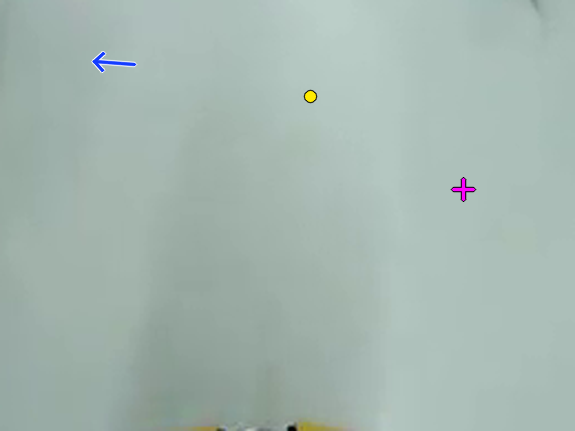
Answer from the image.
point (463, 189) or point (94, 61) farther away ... point (94, 61)
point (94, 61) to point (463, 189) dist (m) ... 0.214
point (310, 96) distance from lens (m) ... 0.231
